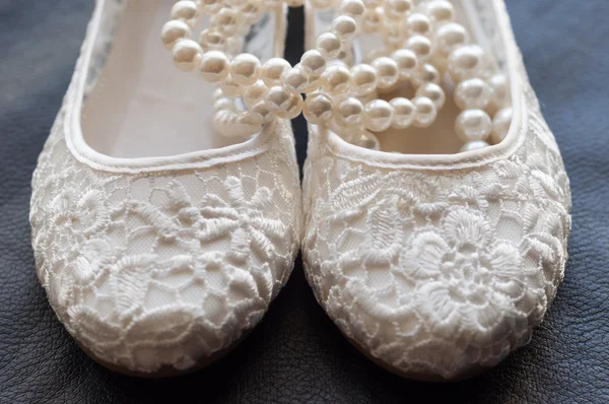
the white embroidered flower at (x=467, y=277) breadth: 3.2 cm
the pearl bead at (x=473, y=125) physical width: 1.2 cm
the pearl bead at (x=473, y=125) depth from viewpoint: 29.3 cm
